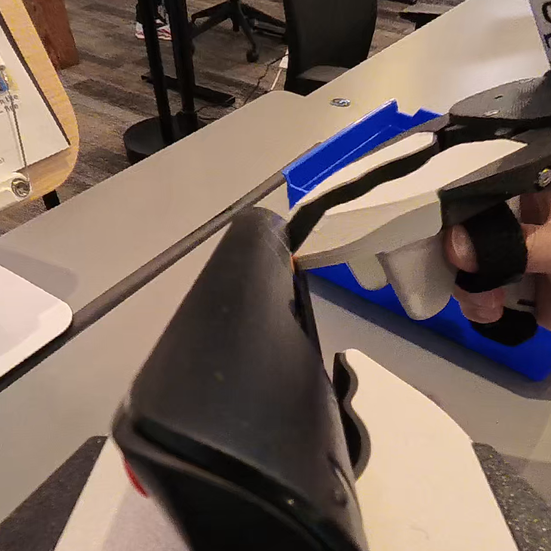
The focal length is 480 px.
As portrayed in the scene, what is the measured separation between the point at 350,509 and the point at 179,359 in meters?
0.026

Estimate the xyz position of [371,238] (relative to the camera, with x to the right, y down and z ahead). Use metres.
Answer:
(0.036, -0.010, 0.182)

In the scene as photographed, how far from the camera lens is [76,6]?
3.917 m

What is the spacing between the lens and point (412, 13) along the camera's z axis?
1.600m

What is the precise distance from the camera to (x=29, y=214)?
190.1 cm

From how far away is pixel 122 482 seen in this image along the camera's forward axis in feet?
0.256

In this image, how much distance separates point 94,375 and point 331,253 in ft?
0.957

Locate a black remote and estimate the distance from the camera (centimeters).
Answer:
[243,402], 5.0 centimeters

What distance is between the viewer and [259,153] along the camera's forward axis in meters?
0.719

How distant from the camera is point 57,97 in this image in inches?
15.47

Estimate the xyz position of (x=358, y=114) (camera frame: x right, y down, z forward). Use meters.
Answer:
(0.134, -0.233, 0.832)

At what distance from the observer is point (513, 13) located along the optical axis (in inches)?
55.13

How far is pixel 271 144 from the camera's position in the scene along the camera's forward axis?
74.0cm
